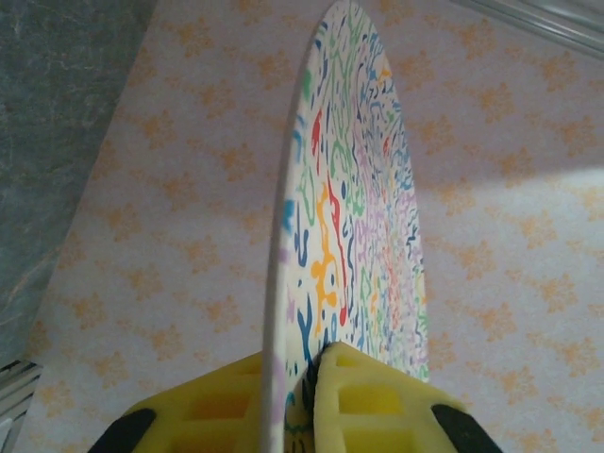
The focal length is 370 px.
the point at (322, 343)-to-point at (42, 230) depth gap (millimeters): 338
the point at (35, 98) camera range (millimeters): 343
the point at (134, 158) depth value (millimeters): 532
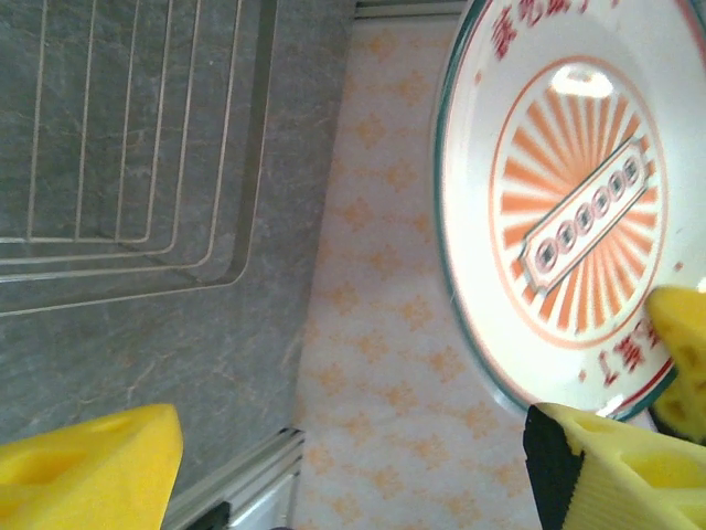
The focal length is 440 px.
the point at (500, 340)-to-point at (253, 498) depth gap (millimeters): 478
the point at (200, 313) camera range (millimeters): 452
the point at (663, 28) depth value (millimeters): 176
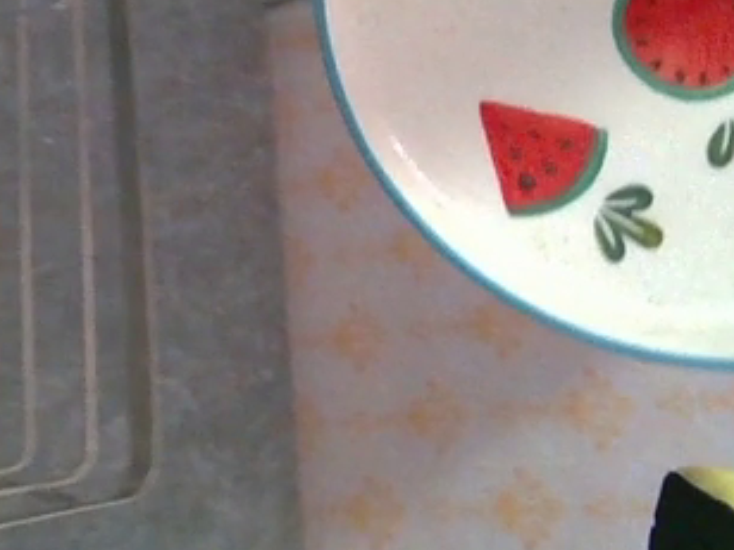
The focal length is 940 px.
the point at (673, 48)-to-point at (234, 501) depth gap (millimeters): 398
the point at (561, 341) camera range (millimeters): 763
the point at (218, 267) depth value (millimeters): 687
